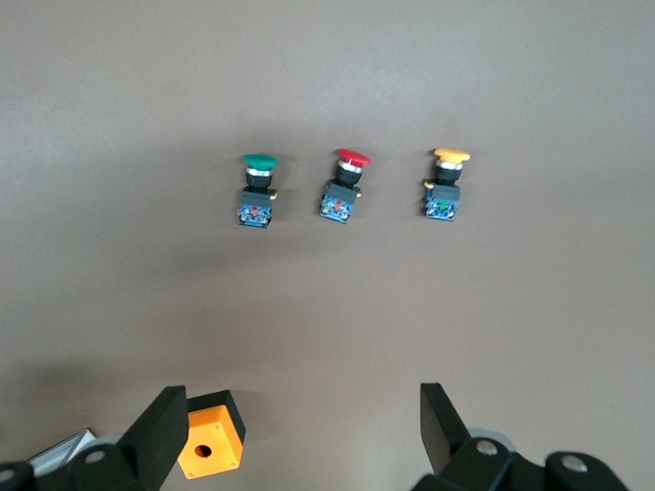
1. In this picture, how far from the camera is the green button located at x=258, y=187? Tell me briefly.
Close to 438 millimetres.
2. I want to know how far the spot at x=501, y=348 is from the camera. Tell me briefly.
Depth: 541 millimetres.
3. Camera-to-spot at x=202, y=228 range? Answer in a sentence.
That's 475 millimetres.
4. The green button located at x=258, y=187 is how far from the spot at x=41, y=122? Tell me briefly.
Roughly 248 millimetres in a straight line.
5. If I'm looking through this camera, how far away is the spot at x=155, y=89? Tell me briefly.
424 millimetres from the camera.
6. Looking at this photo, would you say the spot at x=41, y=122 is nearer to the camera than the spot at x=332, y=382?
Yes.
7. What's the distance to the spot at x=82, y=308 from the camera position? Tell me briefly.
Approximately 501 millimetres.
